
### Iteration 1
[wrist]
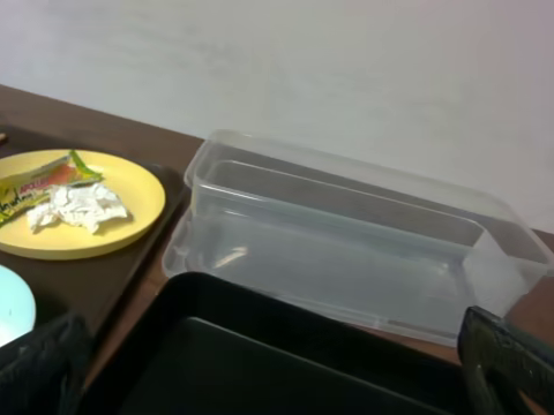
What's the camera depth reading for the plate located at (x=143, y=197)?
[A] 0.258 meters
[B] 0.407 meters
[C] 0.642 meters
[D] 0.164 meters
B
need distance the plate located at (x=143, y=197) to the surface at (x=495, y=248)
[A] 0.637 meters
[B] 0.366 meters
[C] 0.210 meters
B
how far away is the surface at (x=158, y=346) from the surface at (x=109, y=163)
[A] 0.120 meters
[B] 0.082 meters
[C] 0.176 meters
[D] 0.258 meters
D
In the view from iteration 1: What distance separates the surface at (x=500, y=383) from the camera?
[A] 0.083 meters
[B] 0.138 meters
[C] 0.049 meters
A

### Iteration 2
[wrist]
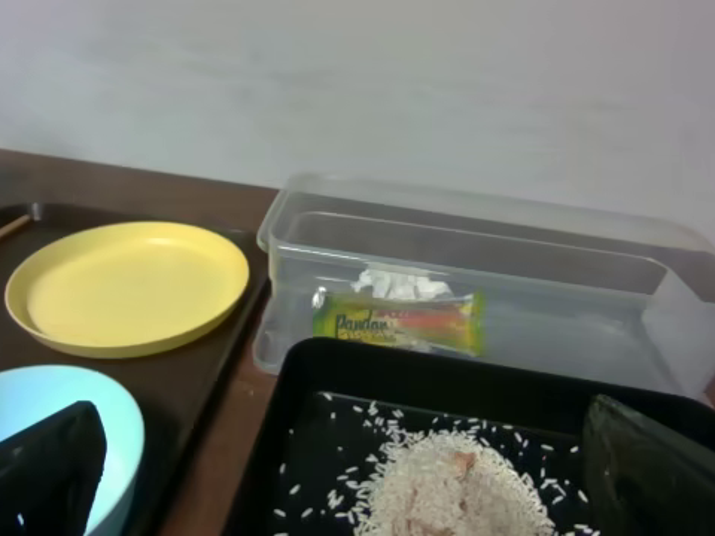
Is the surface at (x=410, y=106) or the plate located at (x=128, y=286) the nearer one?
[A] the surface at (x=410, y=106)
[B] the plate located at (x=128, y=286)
B
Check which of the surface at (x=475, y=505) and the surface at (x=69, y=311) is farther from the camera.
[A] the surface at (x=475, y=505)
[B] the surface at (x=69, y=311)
B
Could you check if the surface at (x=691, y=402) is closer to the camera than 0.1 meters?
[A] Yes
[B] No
B
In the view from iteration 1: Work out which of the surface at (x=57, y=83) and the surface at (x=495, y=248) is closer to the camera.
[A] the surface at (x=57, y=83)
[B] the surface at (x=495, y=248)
B
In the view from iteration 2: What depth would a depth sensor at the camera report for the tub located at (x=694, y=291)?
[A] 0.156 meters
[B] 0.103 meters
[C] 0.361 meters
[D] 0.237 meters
C
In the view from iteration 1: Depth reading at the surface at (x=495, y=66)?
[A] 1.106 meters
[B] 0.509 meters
B
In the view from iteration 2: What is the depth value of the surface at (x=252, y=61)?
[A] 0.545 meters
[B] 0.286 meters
A
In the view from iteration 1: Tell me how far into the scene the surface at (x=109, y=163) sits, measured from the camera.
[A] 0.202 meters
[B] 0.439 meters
B
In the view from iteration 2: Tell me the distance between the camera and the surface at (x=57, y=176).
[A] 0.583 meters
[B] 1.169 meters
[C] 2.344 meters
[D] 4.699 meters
A
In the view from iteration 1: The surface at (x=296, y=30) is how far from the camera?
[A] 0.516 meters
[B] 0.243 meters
A
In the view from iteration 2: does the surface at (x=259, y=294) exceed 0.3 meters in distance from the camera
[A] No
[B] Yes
B
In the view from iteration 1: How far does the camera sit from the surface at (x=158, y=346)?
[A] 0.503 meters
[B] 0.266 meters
B
